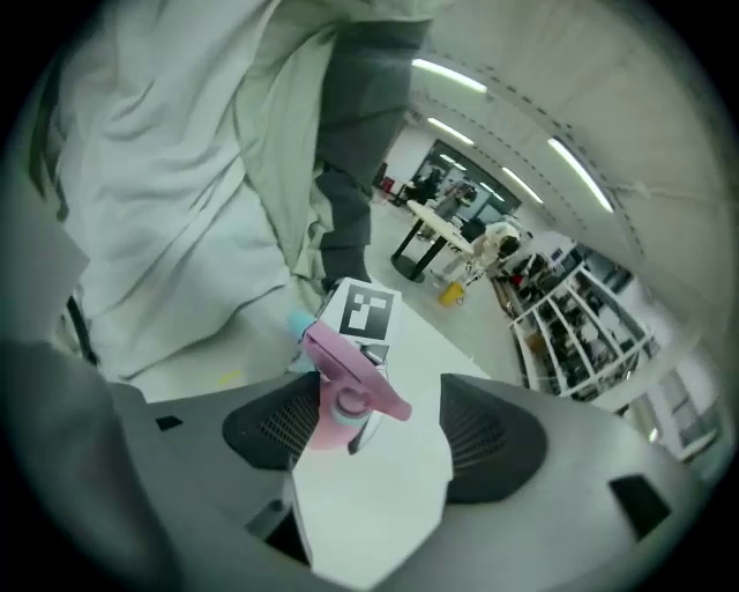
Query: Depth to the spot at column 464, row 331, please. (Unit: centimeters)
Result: 204 cm.
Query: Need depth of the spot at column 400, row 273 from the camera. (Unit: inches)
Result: 86 in.
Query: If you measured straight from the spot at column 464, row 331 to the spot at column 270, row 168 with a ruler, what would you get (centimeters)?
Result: 236 cm.
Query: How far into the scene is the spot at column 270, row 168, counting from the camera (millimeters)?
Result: 148 mm.
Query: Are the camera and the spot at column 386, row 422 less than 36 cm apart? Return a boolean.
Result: True
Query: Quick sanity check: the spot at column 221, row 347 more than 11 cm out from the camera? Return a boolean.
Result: True
